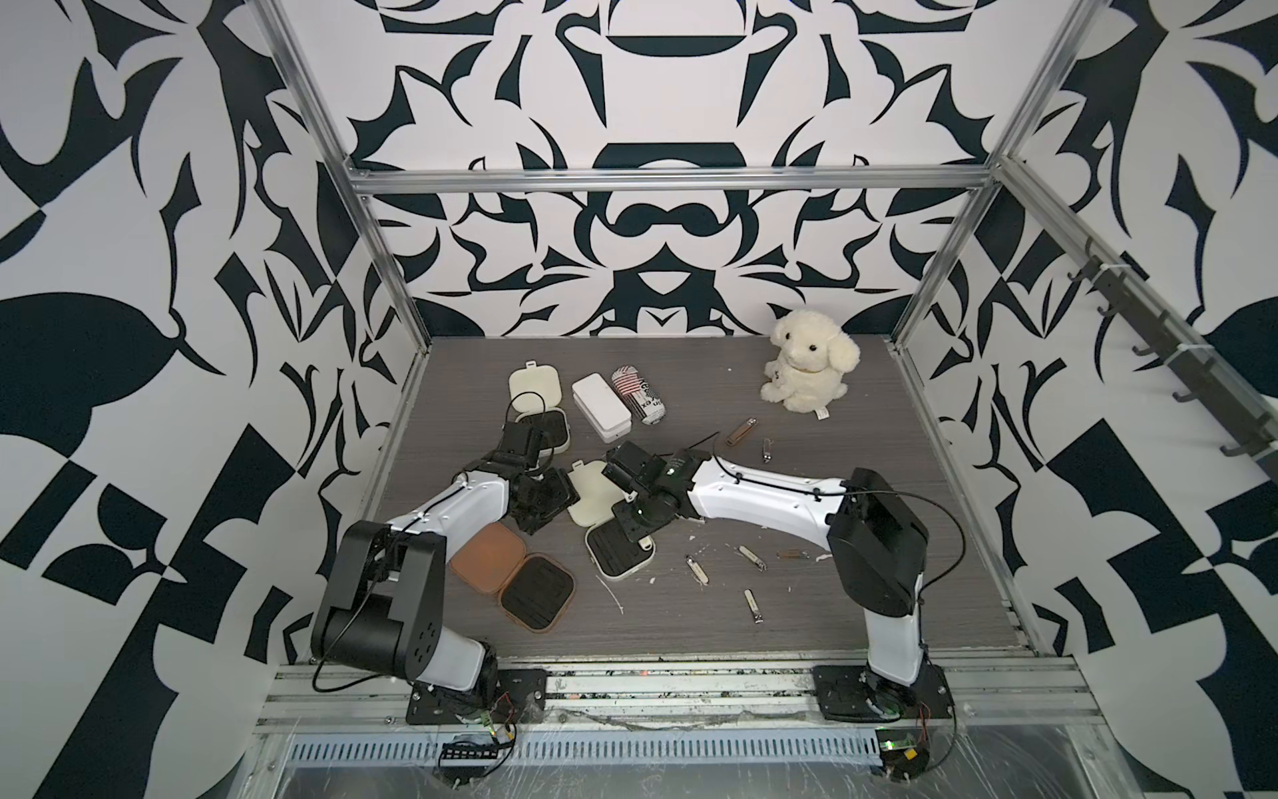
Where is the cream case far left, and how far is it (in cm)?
(536, 388), 111.3 cm
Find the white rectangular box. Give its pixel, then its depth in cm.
(592, 393), 106.4 cm
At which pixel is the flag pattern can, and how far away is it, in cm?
(628, 381), 110.3 cm
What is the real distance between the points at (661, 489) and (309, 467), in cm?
64.0
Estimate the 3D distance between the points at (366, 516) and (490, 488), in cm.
53.7
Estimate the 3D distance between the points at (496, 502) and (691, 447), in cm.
31.5
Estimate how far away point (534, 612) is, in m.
0.82
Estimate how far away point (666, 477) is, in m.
0.64
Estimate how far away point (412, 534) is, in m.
0.48
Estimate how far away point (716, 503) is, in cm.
59.8
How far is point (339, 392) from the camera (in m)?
0.95
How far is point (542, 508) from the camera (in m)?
0.81
